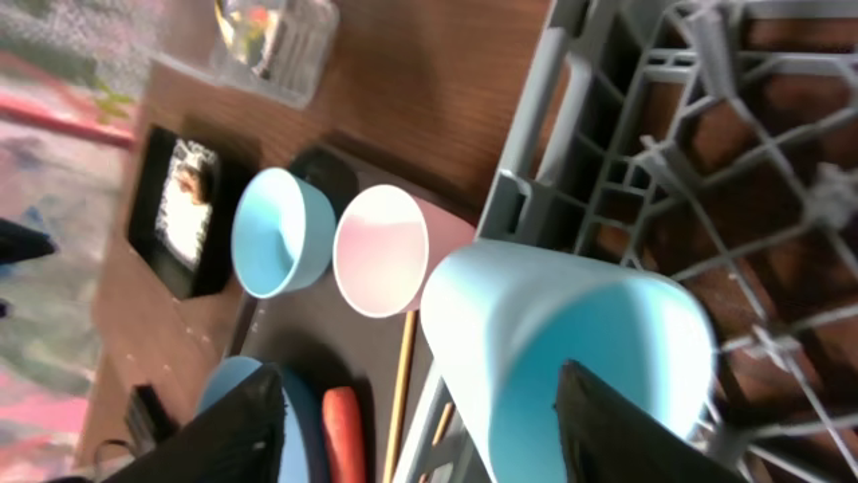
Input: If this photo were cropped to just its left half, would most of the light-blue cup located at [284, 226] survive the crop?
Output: yes
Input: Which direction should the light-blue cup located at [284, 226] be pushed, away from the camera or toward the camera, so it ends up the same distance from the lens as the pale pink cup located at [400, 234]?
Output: toward the camera
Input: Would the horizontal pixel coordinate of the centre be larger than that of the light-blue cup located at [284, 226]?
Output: yes
